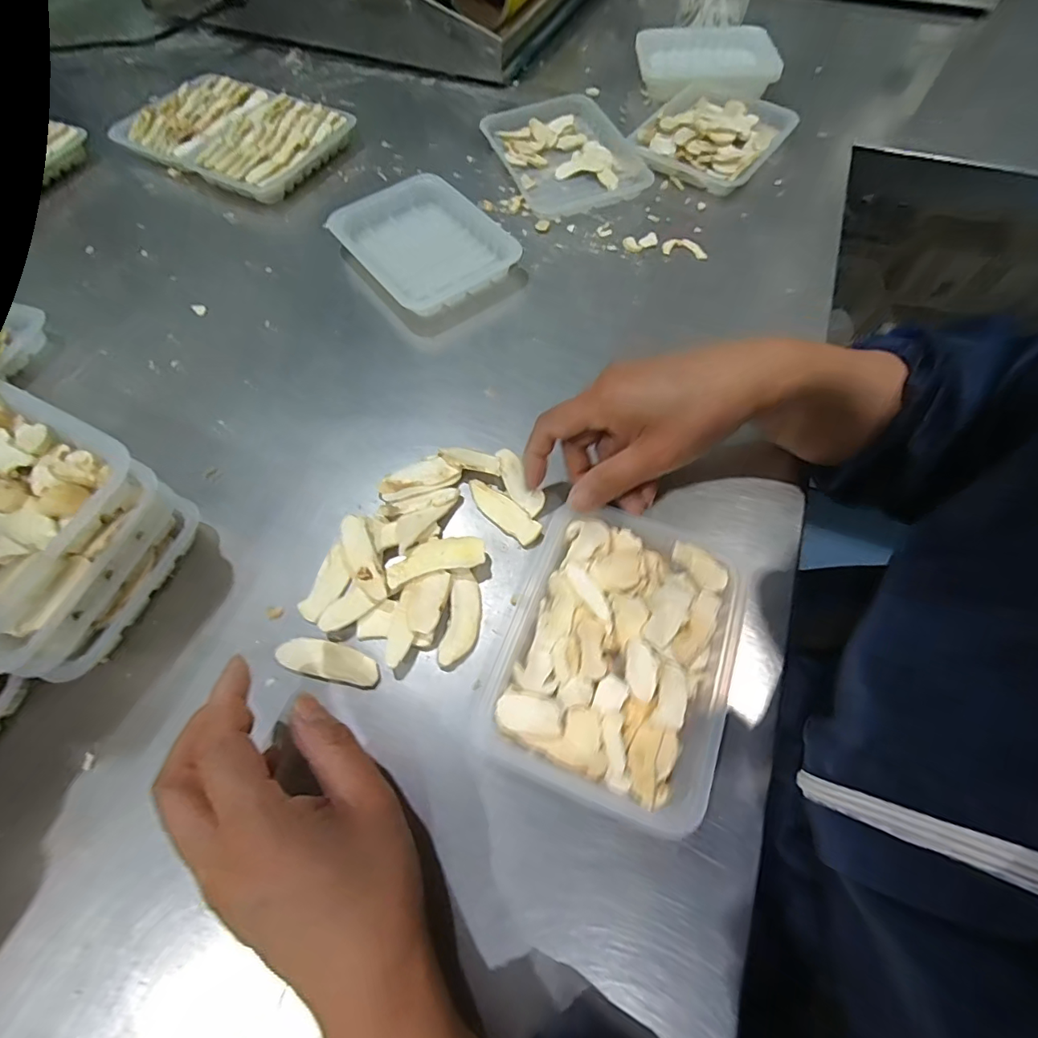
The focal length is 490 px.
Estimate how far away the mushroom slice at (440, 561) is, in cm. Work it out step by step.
Opposite edges: (386, 573), (484, 545)
Physical size ≈ 6.7 cm
Apparent size = √((484 − 386)² + (573 − 545)²) = 102 px
Distance = focal length × physical size / apparent size = 490 × 6.7 / 102 = 32.2 cm
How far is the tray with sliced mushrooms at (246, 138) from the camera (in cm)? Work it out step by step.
Opposite edges: (109, 136), (354, 117)
Physical size ≈ 28.2 cm
Apparent size = √((354 − 109)² + (136 − 117)²) = 246 px
Distance = focal length × physical size / apparent size = 490 × 28.2 / 246 = 56.2 cm
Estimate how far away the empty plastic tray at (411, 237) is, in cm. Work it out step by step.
Opposite edges: (379, 191), (477, 293)
Physical size ≈ 13.4 cm
Apparent size = √((477 − 379)² + (293 − 191)²) = 141 px
Distance = focal length × physical size / apparent size = 490 × 13.4 / 141 = 46.6 cm
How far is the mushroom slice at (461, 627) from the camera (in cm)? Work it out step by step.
Opposite edges: (469, 571), (449, 671)
Physical size ≈ 6.4 cm
Apparent size = √((469 − 449)² + (671 − 571)²) = 102 px
Distance = focal length × physical size / apparent size = 490 × 6.4 / 102 = 30.7 cm
